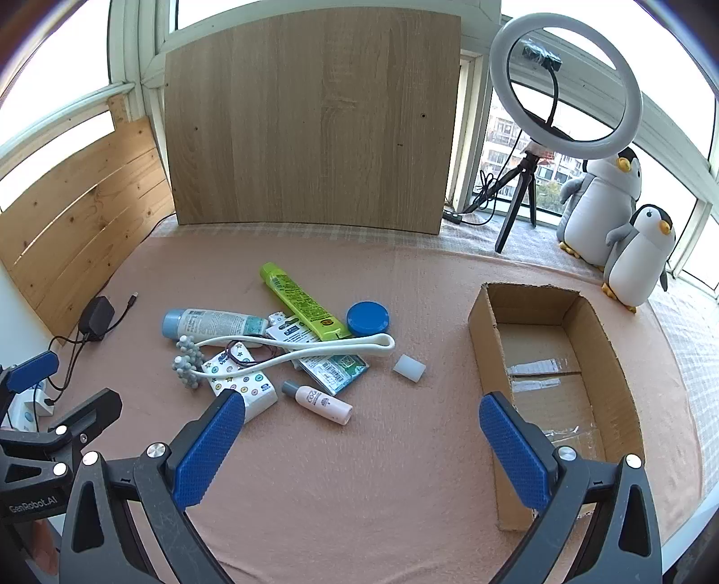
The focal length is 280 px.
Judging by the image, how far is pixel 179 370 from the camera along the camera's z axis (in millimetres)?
231

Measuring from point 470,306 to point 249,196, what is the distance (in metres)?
0.423

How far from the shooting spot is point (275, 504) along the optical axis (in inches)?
7.54

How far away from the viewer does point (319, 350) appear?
27.0cm

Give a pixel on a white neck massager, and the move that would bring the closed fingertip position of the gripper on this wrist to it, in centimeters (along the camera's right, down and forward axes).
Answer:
[314, 351], offset (-4.7, 0.2, 14.0)

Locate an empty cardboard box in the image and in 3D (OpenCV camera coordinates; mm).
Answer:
(597, 333), at (295, 27, 252)

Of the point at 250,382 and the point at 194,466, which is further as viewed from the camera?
the point at 250,382

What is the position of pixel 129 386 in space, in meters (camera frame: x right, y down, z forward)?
(-0.293, 0.095, 0.251)

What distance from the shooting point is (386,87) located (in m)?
0.320

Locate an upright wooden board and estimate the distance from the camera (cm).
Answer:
(310, 116), 36.0 cm

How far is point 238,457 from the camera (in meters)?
0.218

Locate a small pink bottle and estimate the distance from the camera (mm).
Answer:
(321,401), 243 mm

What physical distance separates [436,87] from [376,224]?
26.2 centimetres

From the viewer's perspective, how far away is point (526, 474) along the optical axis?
0.201 feet

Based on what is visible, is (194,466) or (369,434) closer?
(194,466)

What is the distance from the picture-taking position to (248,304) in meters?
0.346

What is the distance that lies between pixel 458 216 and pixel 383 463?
1.506 feet

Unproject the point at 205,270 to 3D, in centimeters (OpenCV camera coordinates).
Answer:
(-25.0, -6.6, 39.4)

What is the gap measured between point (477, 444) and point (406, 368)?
10.8 cm

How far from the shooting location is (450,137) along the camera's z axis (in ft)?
1.170

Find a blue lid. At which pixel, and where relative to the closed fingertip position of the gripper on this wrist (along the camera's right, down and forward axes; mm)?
[367,317], offset (7, -30, 190)

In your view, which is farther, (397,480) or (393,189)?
(393,189)

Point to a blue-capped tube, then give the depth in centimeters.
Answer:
[212,323], 29.1 centimeters
